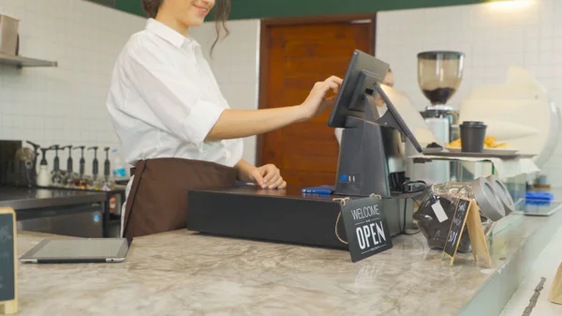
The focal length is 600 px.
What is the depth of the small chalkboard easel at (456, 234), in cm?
122.5
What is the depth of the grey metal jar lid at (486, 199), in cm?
132.6
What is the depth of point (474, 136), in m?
1.90
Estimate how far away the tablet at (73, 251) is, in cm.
119.8
